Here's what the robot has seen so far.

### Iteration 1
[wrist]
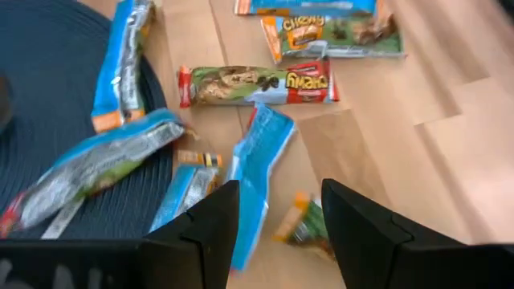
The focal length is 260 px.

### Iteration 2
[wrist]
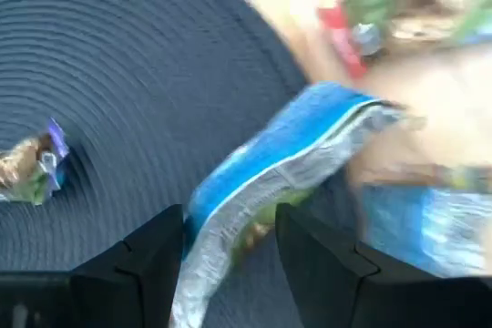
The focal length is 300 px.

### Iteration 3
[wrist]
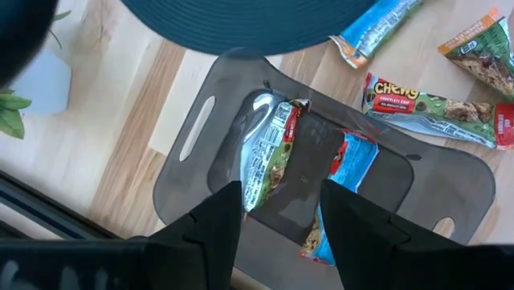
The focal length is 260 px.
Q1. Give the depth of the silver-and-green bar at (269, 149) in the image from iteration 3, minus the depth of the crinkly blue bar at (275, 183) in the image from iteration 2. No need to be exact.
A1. 4 in

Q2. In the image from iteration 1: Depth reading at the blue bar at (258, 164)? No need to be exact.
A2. 7 in

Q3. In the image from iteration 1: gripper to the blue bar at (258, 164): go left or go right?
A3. Left

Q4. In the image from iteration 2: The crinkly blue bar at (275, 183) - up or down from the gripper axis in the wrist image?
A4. Up

